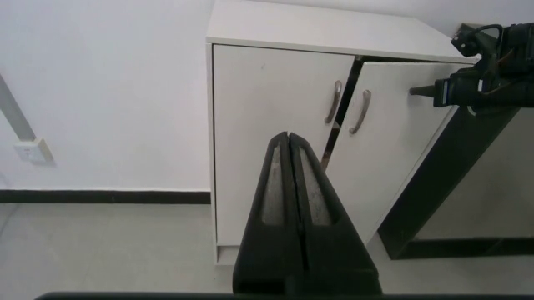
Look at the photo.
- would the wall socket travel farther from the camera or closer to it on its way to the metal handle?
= closer
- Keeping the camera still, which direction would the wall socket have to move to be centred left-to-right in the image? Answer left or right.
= right
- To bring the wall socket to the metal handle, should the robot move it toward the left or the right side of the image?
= right
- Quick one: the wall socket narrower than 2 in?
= Nope.
